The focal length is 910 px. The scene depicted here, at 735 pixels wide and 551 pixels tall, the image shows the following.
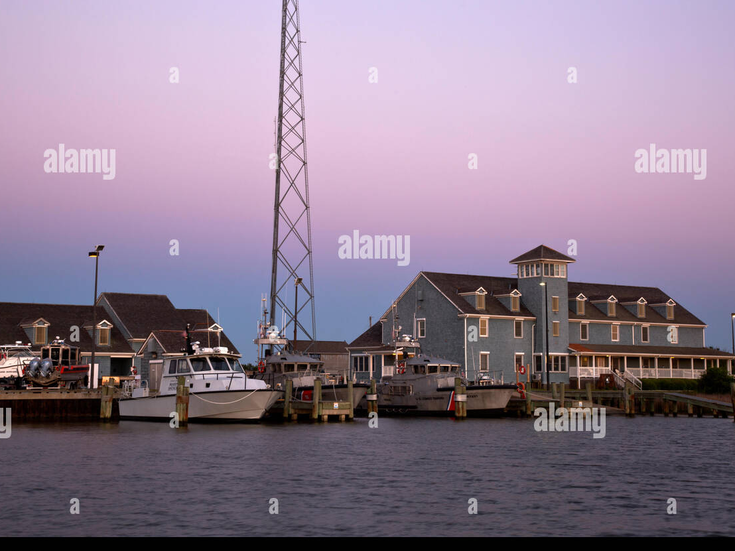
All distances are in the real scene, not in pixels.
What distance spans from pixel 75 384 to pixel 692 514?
142 ft

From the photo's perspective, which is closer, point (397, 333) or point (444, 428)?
point (444, 428)

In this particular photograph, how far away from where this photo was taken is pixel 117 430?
44373 millimetres

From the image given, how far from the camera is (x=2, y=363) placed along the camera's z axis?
56238 mm

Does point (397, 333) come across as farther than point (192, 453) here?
Yes

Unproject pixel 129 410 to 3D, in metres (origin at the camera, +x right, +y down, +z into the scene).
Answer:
(-13.24, 7.52, 50.69)

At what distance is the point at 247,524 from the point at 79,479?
8.59 m

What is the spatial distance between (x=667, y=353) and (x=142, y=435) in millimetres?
49395

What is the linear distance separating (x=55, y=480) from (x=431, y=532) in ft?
41.3

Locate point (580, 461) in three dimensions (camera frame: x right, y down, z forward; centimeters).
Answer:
(751, 658, 3211)

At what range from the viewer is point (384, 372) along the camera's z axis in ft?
232

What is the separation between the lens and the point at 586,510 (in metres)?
21.2

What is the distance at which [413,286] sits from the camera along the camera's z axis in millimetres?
74346

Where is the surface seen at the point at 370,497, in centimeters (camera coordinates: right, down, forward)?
(8, 564, 2310)

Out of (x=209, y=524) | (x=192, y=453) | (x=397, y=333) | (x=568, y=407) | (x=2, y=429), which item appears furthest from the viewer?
(x=397, y=333)

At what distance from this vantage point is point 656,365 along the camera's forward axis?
2994 inches

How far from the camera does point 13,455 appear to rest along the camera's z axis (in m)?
32.3

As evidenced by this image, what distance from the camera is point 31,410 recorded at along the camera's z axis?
48572 mm

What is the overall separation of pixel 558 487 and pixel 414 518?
6743 millimetres

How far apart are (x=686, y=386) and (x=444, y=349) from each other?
1988cm

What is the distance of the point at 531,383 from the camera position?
225ft

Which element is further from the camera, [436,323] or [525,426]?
[436,323]

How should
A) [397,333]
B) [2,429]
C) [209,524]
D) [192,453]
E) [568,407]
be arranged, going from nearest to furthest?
[209,524] < [192,453] < [2,429] < [568,407] < [397,333]
